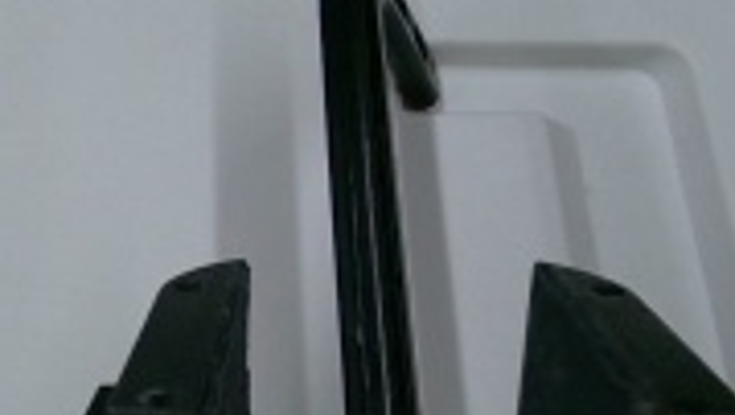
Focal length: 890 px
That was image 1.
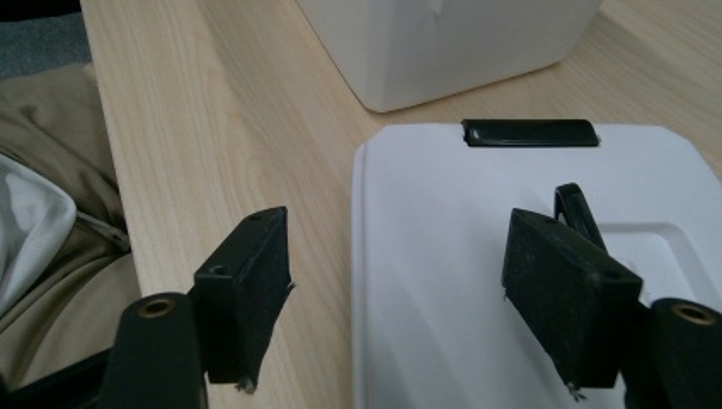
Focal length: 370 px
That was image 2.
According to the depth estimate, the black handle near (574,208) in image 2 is 0.110 m from the camera.
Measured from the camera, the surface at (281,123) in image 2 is 0.219 m away.
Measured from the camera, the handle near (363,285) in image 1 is 0.128 m away.
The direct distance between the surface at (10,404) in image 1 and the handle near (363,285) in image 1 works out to 0.059 m.
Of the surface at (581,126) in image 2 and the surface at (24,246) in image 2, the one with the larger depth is the surface at (24,246) in image 2.
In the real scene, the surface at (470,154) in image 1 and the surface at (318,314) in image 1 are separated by 0.047 m, point to point.
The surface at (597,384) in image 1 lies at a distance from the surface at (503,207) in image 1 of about 0.093 m.
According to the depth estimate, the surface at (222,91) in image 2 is 0.230 m from the camera.
